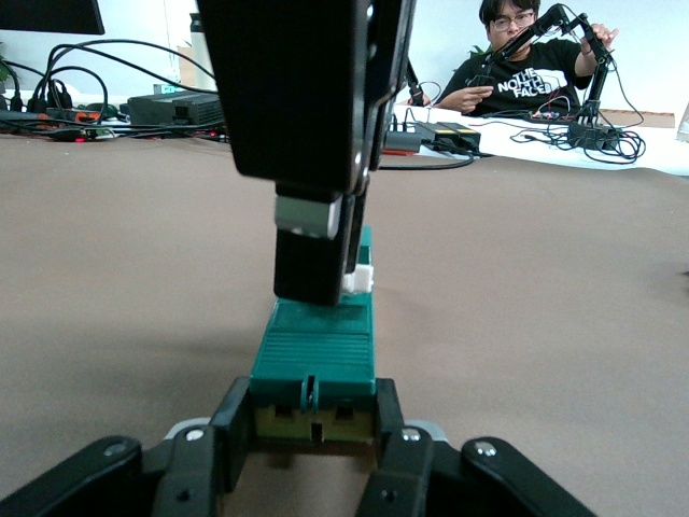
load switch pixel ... (318, 350)
